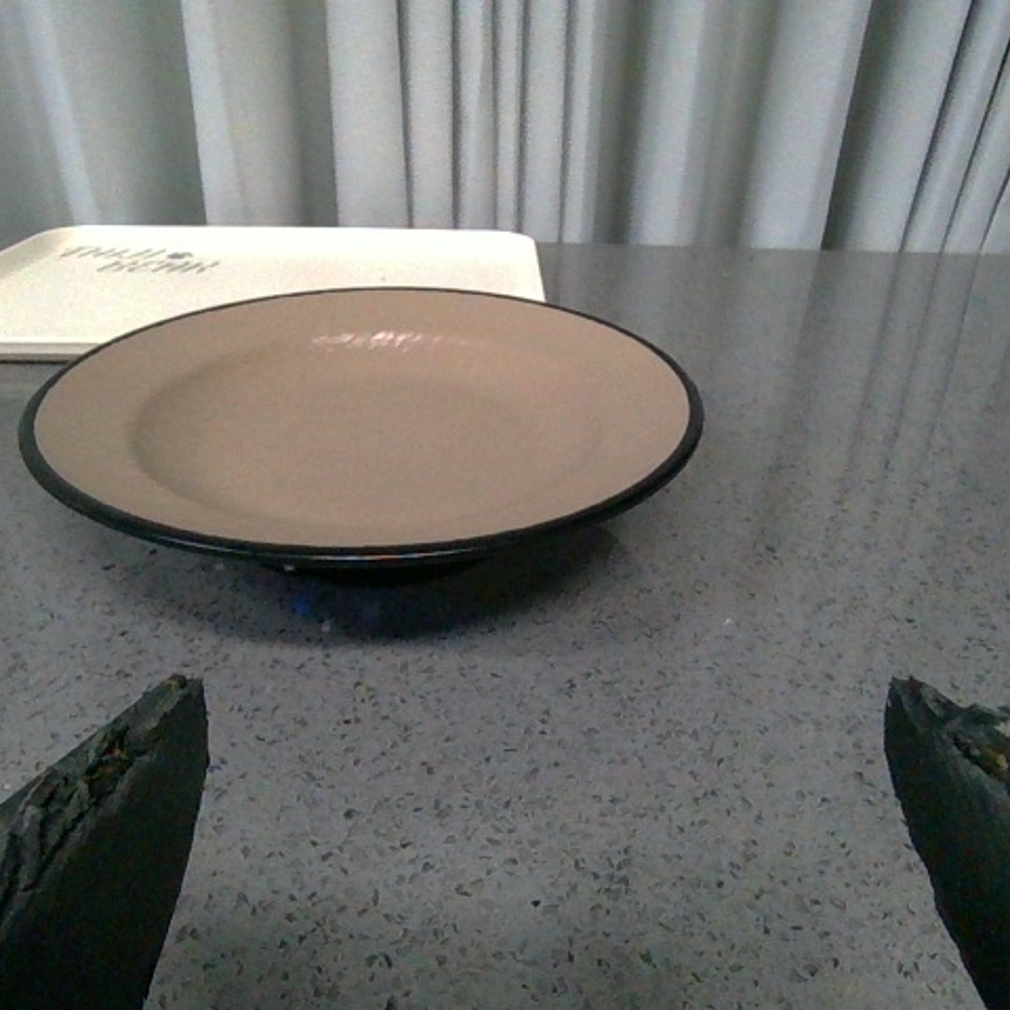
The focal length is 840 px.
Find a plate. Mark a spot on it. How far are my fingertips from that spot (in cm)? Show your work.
Where the fingertips would meet: pixel (525, 703), depth ≈ 10.0 cm
Plate: pixel (365, 421), depth ≈ 32.5 cm
Forward = object depth - fingertip depth = 32.5 - 10.0 = 22.5 cm
Right of the fingertips ≈ -4.4 cm
Down from the fingertips ≈ -5.9 cm
Total distance = √(forward² + right² + down²) = √(22.5² + (-4.4)² + (-5.9)²) = 23.7 cm
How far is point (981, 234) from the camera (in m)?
0.647
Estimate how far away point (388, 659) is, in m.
0.233
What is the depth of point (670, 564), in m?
0.277
